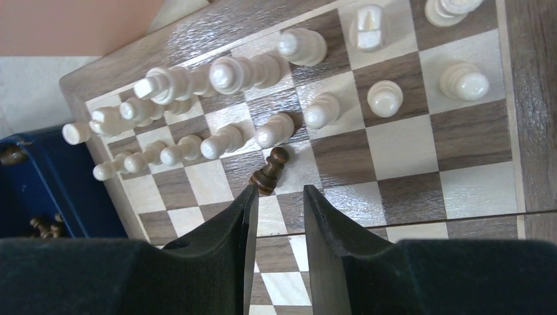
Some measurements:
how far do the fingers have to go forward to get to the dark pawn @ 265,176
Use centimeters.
Approx. 1.3 cm.
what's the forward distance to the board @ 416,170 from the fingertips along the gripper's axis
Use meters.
I'd say 0.006 m.
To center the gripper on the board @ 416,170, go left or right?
That's right.
